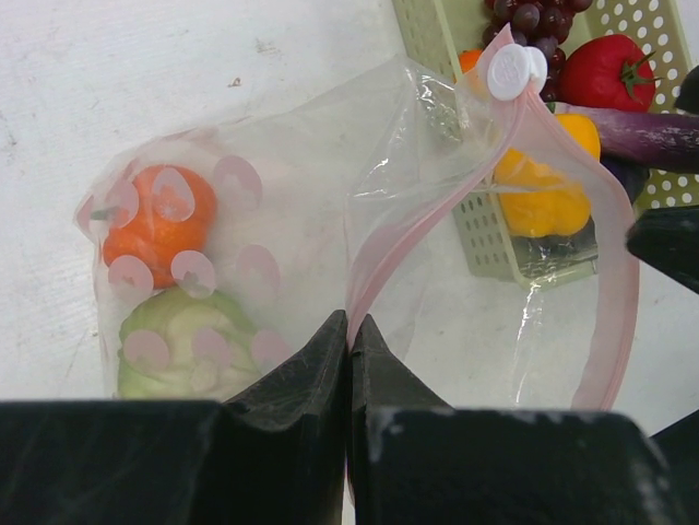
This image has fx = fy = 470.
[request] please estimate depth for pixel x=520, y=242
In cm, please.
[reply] Approx. 32.5 cm
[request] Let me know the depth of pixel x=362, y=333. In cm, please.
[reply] Approx. 12.2 cm
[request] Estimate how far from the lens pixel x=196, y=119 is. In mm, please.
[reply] Approx. 367 mm
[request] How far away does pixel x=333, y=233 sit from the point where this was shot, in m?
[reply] Approx. 0.386 m
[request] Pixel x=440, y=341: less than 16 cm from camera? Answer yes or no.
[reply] No
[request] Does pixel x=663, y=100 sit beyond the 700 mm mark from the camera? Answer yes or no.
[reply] No
